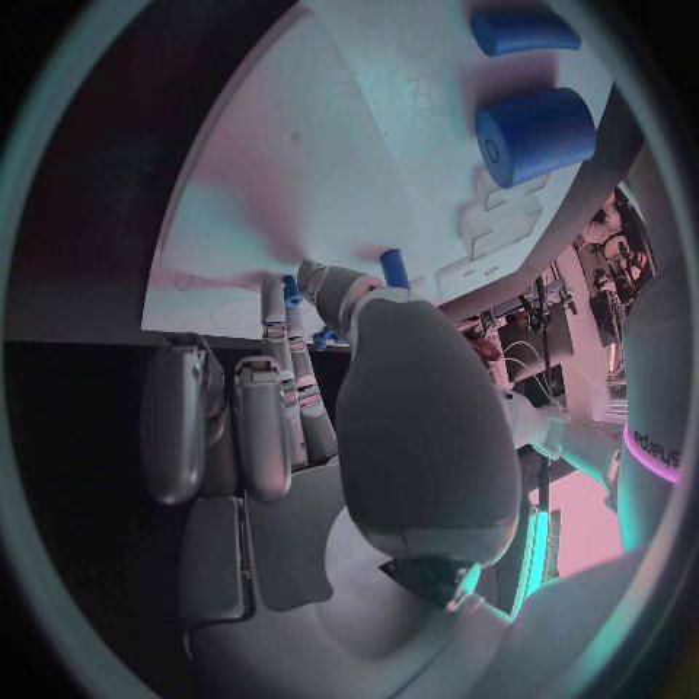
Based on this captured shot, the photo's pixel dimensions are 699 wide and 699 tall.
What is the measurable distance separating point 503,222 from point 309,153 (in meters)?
0.142

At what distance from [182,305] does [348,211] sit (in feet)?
0.477

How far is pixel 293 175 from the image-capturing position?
0.074 metres

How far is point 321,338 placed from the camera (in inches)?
11.47

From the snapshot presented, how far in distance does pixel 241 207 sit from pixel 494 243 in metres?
0.193

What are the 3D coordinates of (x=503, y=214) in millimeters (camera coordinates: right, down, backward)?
(117, -79, -103)

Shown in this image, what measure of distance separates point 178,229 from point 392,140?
0.108 meters

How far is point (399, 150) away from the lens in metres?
0.074

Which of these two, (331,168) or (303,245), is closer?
(331,168)

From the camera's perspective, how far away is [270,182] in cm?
7.3

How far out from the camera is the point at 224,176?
0.061 meters

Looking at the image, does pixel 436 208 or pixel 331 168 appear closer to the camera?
pixel 331 168

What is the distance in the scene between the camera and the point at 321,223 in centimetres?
10.7

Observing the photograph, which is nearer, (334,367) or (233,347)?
(233,347)

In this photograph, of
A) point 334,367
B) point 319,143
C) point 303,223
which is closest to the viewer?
point 319,143

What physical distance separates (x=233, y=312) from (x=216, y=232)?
0.323ft

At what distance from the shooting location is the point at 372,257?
0.504 feet

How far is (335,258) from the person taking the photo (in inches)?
5.64

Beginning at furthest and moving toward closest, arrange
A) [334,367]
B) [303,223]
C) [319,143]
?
1. [334,367]
2. [303,223]
3. [319,143]

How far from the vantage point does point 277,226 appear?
98 mm

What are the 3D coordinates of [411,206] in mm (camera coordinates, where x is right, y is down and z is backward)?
(44, -75, -111)

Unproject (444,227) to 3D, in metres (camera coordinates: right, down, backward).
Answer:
(0.082, -0.079, -0.136)

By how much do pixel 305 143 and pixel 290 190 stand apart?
0.071 ft
